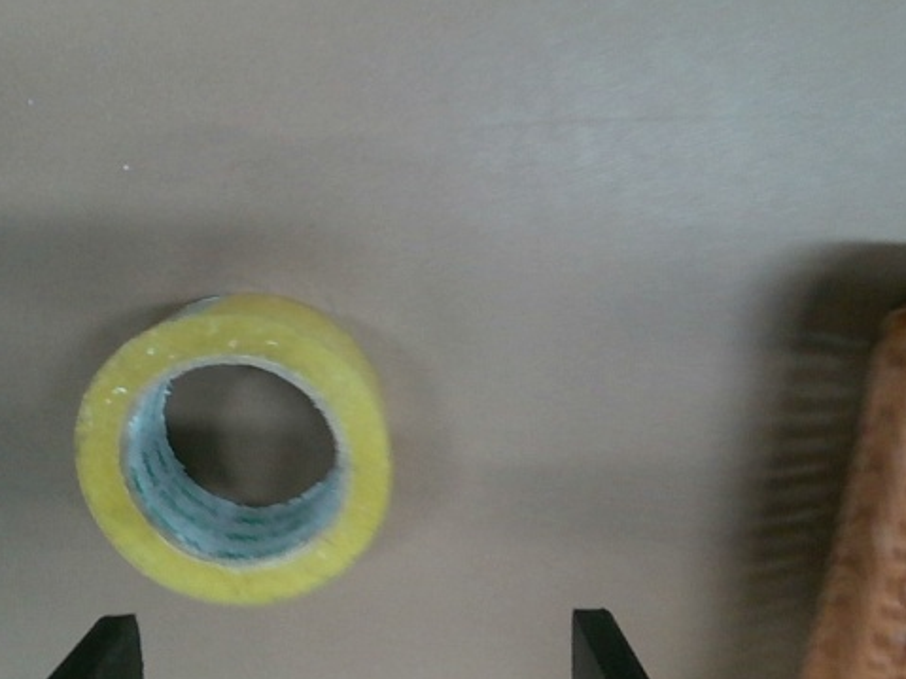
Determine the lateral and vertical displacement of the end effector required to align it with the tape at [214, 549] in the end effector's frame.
It's 2.3 inches left and 0.8 inches down in the gripper's frame.
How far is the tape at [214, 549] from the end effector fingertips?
Around 4.6 inches, I'd say.
